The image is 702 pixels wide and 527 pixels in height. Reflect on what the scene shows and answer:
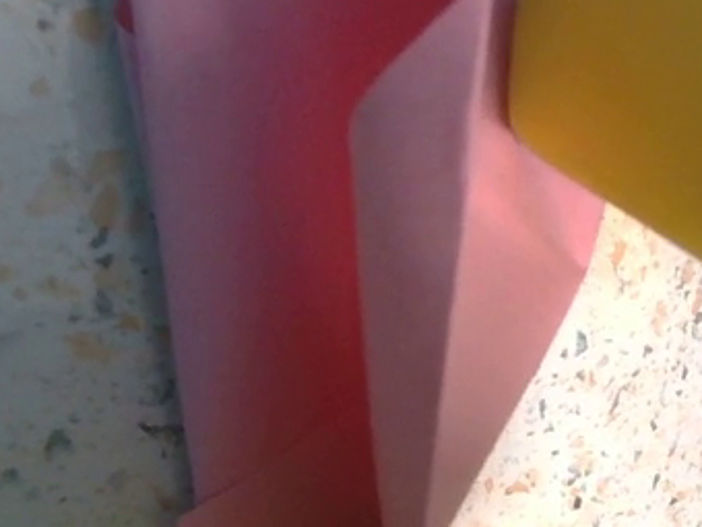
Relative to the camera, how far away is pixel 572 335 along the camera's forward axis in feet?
0.356

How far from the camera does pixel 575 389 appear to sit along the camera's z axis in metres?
0.111

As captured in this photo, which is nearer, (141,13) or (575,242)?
(141,13)

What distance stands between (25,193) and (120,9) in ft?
0.052

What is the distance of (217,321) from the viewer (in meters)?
0.072

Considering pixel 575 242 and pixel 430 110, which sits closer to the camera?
pixel 430 110

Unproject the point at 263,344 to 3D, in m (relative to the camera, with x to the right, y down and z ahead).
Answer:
(-0.008, 0.007, 0.075)

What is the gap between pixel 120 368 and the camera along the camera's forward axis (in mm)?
70

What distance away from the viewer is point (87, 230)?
66 millimetres

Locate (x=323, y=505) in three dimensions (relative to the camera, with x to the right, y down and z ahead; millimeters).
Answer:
(-3, 25, 82)

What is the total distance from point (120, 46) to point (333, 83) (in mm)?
18

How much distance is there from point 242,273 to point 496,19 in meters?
0.031

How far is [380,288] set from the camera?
0.222 ft

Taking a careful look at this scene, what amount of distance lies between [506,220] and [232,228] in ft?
0.085

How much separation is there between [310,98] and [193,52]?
1.1cm

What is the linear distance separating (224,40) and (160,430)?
0.113 feet

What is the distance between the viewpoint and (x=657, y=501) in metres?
0.132

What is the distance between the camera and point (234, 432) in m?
0.075

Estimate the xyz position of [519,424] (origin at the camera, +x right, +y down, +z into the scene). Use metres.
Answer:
(0.023, 0.021, 0.105)

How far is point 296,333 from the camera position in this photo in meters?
0.077

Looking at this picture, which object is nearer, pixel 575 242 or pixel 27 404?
pixel 27 404
